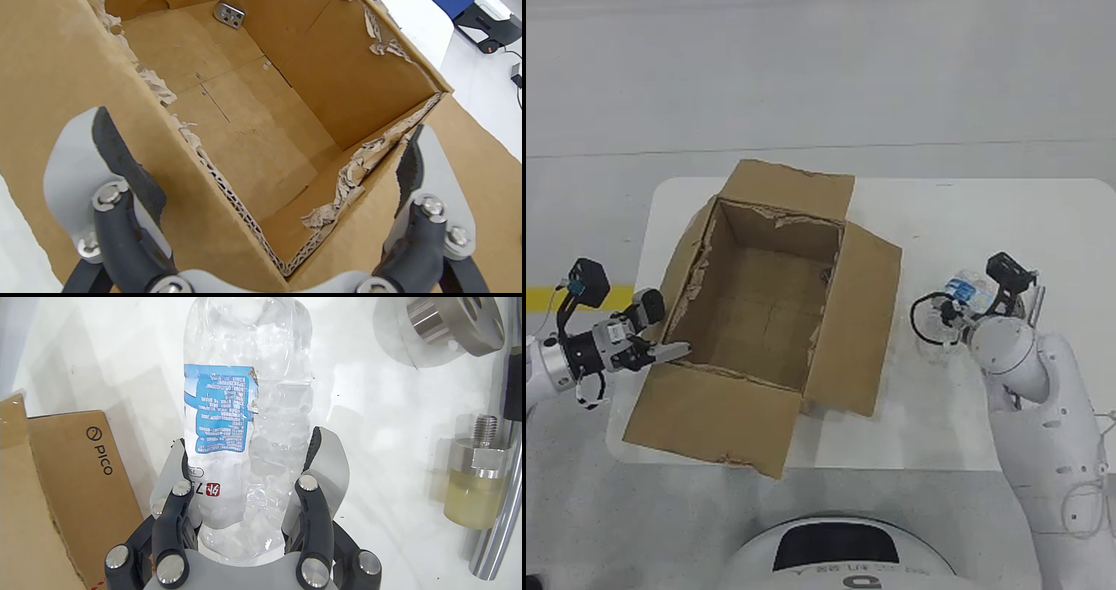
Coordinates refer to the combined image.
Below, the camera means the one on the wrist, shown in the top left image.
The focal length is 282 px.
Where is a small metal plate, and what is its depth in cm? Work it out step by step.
Position in the image: (228, 16)
Endpoints: (214, 9), (243, 22)
Size in the image = √((243 - 214)² + (22 - 9)²) = 32 px
Physical size ≈ 4.6 cm
Distance = focal length · physical size / size in the image = 282 · 4.6 / 32 = 40.5 cm
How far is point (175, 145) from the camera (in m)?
0.127
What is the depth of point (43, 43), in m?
0.149
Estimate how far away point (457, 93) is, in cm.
191.1
